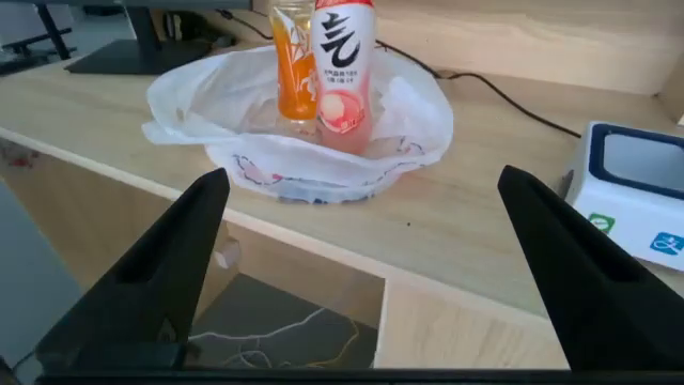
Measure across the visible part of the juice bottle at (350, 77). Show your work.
Actual span ≈ 5.3 cm
Edges: (317, 77), (369, 77)
Span in pixels = 369 − 317 = 52 px
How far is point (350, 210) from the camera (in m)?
0.352
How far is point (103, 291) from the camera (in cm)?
7.0
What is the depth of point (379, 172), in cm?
34.2
